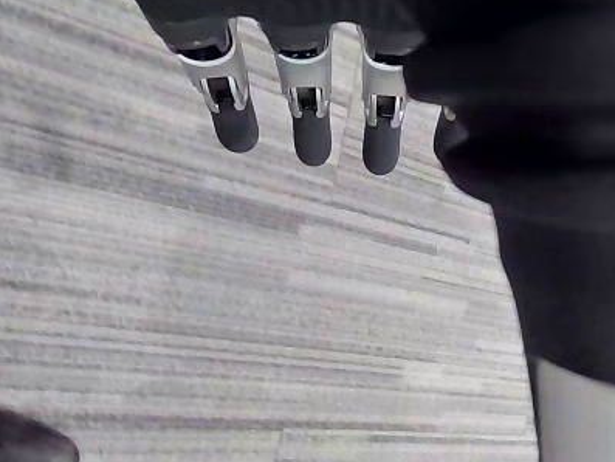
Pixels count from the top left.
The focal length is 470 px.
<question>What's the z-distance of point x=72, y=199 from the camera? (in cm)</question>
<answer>53.9</answer>
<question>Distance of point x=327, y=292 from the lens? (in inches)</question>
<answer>26.0</answer>
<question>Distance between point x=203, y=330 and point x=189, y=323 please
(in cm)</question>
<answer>2.0</answer>
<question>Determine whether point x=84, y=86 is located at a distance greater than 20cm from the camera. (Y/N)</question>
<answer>Y.</answer>
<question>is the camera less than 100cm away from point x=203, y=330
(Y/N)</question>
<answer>Y.</answer>
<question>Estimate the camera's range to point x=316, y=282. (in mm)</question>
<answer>654</answer>
